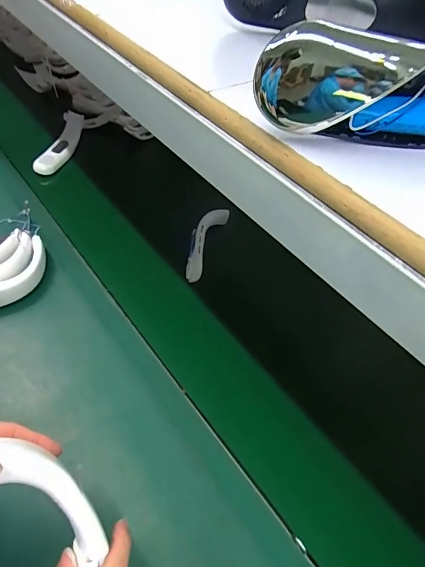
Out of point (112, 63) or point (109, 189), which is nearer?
point (112, 63)

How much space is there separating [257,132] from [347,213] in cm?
7.4

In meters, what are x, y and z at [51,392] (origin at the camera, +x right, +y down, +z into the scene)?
(-0.246, 0.166, 0.547)

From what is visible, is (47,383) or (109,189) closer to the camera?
(47,383)

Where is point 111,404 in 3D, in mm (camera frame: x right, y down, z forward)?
(-154, 184, 549)

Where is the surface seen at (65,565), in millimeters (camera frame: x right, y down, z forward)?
(-112, 215, 278)

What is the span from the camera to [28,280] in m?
0.628

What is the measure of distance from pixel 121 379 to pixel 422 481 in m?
0.609

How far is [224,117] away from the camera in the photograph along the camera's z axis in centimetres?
22.8

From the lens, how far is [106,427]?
0.534m

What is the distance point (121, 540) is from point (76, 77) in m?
1.287

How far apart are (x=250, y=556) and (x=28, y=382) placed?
1.342 ft

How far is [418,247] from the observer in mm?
169

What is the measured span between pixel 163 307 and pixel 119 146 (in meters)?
0.527

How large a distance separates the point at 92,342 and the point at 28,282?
0.534ft

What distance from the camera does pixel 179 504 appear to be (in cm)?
54.0

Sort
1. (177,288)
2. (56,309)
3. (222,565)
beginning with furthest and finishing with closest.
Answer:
(177,288) → (56,309) → (222,565)

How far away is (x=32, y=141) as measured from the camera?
3.083 ft

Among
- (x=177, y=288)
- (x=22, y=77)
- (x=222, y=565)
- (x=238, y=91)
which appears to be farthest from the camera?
(x=22, y=77)

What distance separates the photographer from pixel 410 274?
17.7 cm

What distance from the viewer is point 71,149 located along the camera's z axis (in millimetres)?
925

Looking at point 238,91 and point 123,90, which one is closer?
point 238,91

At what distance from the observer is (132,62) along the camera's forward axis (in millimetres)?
277
